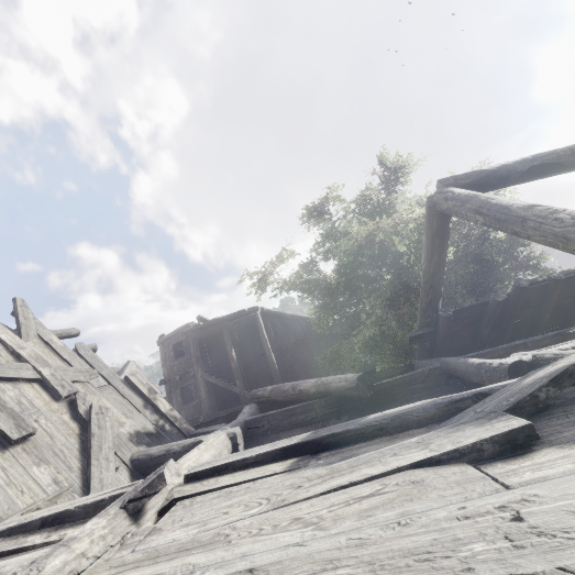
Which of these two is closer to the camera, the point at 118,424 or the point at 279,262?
the point at 118,424

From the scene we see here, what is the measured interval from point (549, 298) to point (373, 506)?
338 inches

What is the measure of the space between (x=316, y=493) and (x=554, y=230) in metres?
3.50

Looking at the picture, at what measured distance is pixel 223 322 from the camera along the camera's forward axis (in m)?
22.8

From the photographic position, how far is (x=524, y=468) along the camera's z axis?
1.93 meters

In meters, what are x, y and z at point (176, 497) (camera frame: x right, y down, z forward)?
(-0.93, 1.74, 3.00)

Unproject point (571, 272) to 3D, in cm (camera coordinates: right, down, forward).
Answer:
(634, -37, 816)

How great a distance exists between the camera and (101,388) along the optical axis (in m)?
6.86

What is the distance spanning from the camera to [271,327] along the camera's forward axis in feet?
81.0

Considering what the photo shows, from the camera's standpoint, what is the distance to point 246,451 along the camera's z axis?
371 centimetres

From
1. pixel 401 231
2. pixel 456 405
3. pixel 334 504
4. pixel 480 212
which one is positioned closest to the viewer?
pixel 334 504

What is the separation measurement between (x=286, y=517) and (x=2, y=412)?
16.3 feet

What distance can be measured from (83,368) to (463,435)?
22.7 feet

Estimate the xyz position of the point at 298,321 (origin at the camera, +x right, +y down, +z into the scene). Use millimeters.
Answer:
(696, 2309, 24570)

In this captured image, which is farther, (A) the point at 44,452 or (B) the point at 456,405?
(A) the point at 44,452

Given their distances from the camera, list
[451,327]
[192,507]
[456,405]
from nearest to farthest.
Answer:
[192,507]
[456,405]
[451,327]

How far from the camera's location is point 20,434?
481cm

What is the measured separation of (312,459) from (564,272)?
315 inches

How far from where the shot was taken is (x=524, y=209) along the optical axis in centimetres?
419

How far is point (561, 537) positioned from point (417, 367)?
889 centimetres

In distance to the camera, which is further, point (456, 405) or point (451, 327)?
point (451, 327)

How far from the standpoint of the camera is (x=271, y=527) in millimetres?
1998

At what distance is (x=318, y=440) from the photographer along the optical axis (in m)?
3.46
